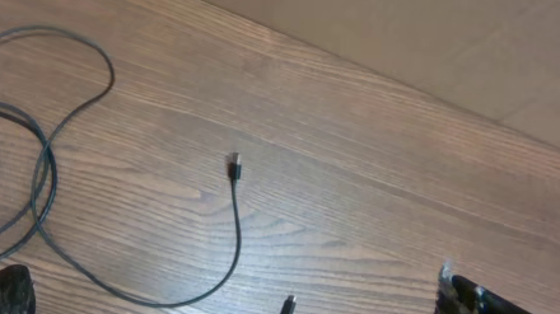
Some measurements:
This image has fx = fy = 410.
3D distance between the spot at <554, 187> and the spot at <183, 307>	57.8 centimetres.
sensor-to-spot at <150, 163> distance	46.6 centimetres.
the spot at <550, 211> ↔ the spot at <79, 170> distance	65.6 centimetres.
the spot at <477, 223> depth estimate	59.7 centimetres.
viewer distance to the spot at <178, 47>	52.2 centimetres.
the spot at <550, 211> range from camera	64.8 centimetres.
